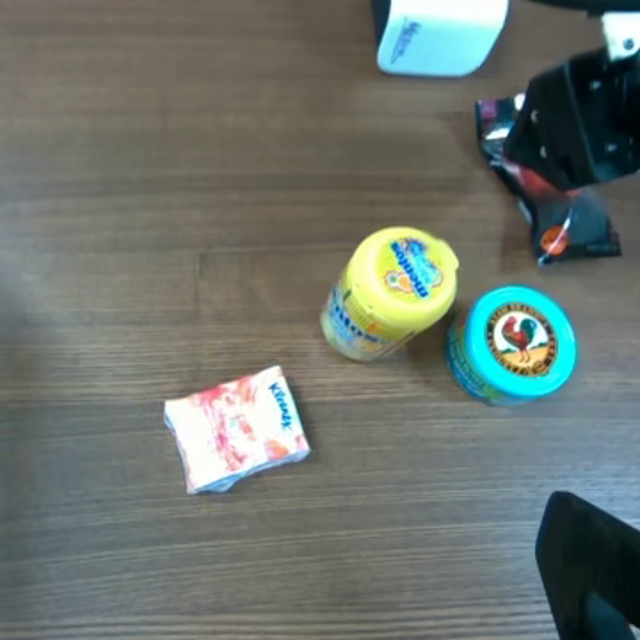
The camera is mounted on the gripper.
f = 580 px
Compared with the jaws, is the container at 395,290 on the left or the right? Right
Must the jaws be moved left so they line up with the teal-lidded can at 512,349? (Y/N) N
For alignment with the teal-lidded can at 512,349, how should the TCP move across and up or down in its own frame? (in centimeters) 16.2 centimeters to the right, then 10.1 centimeters down
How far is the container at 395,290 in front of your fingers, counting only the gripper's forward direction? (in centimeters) 20.0 centimeters
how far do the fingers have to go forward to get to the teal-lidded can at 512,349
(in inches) 9.6 inches
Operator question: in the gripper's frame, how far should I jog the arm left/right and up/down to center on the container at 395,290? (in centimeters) 7.4 centimeters to the right, then 4.3 centimeters down
